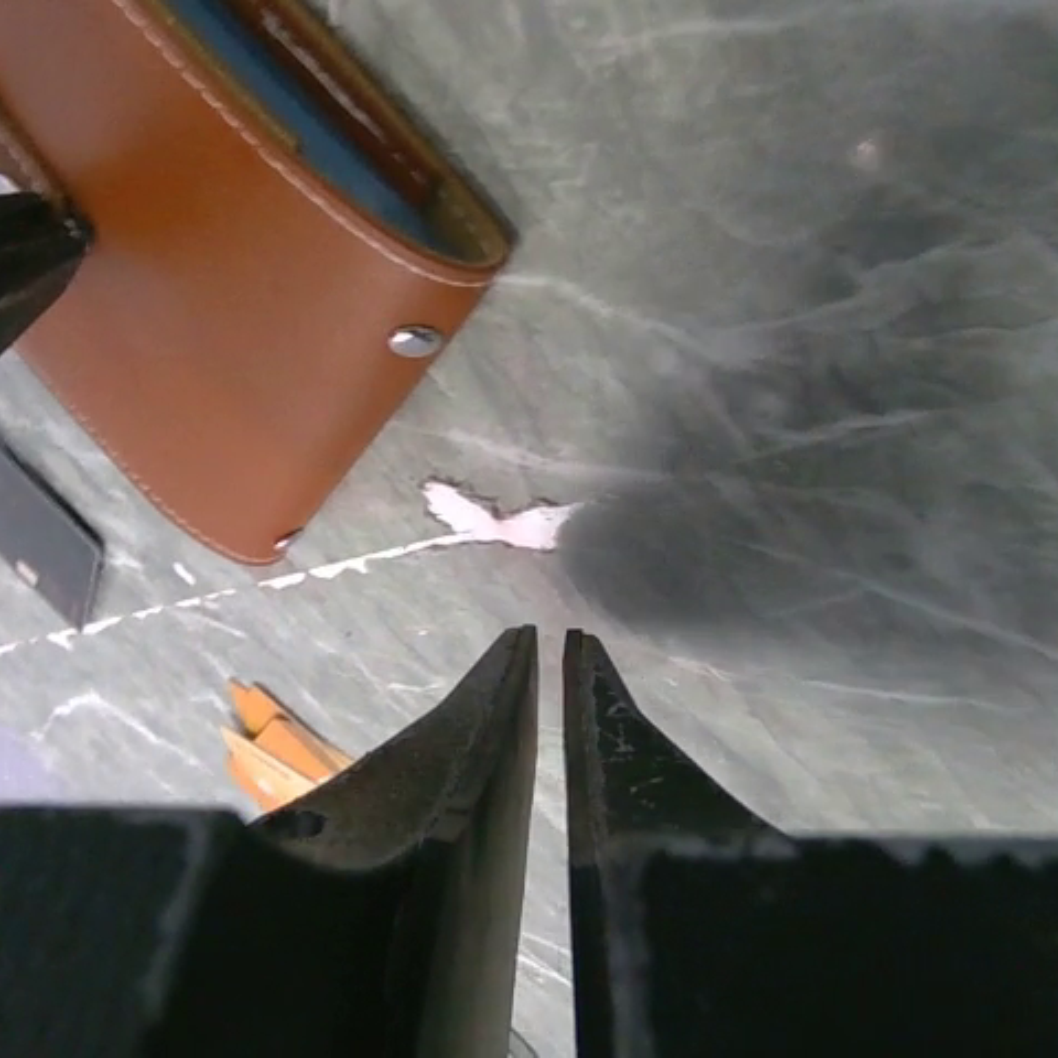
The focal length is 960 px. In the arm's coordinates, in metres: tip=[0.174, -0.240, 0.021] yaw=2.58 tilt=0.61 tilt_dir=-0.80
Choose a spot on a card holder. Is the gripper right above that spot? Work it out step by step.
Card holder: pixel (239, 340)
Where the gripper would land: (593, 602)
Offset right in the picture: about -0.050 m
Offset up in the picture: about 0.042 m
Picture right, in the arm's axes = (cos(yaw), sin(yaw)) = (cos(2.58), sin(2.58)) = (-0.846, 0.533)
Picture up, in the arm's axes = (-sin(yaw), cos(yaw)) = (-0.533, -0.846)
Move = offset right * picture right + offset up * picture up = -0.050 * (-0.846, 0.533) + 0.042 * (-0.533, -0.846) = (0.020, -0.062) m
New position = tip + move = (0.174, -0.240) + (0.020, -0.062) = (0.194, -0.302) m
Distance to move = sqrt(0.020^2 + (-0.062)^2) = 0.065 m
Lined up (within 0.02 m)? 0.065 >= 0.02, so no
